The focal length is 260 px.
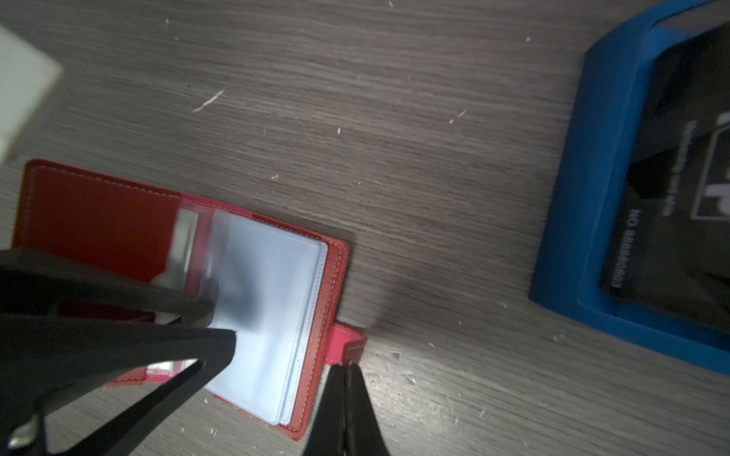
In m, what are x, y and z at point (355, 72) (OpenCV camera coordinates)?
(0.002, -0.075, 0.131)

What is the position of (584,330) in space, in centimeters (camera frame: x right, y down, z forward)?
(10.0, 4.1, 11.0)

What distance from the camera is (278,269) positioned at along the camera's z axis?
127 mm

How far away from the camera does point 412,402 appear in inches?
4.99

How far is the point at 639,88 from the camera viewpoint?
90mm

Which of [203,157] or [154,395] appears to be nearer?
[154,395]

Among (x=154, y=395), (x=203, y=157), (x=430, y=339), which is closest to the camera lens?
(x=154, y=395)

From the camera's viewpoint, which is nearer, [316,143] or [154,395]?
[154,395]

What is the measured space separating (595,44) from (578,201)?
62 mm

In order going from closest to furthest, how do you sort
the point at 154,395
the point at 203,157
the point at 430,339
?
the point at 154,395 → the point at 430,339 → the point at 203,157

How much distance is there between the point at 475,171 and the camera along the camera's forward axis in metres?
0.119

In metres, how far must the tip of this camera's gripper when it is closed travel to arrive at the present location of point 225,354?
0.054

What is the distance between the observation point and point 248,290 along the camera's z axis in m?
0.129

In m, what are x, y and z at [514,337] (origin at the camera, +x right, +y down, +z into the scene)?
(0.074, 0.046, 0.116)

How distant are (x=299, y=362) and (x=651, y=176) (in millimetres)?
156

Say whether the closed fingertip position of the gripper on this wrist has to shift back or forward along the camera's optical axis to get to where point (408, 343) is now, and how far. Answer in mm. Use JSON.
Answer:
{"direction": "forward", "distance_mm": 32}

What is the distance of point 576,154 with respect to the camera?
104 mm

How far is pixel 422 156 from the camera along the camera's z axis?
124 millimetres

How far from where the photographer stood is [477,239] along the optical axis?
0.390 ft

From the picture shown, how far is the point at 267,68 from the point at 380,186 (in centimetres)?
8.9

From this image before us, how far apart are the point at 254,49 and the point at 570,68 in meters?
0.155

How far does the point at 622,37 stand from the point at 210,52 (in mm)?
194

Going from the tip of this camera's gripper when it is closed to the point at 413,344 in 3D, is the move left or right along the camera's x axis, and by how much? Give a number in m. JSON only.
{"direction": "right", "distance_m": 0.032}

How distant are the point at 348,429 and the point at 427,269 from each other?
76mm

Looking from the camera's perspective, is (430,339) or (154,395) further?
(430,339)

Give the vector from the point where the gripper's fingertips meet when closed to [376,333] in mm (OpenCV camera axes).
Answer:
(14, -1, 36)

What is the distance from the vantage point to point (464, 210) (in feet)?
0.394
